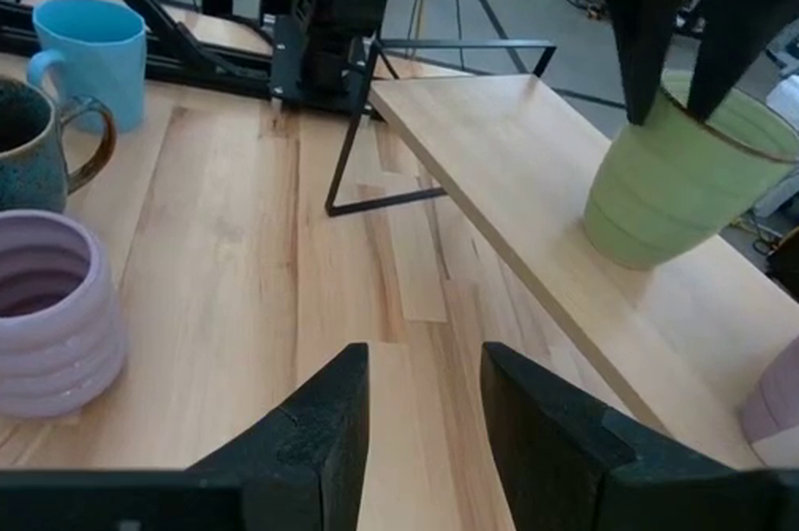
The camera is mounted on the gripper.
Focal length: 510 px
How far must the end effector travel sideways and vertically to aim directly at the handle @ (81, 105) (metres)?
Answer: left by 0.232, up by 0.041
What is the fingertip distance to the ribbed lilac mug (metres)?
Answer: 0.318
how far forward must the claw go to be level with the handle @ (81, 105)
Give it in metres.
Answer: 0.295
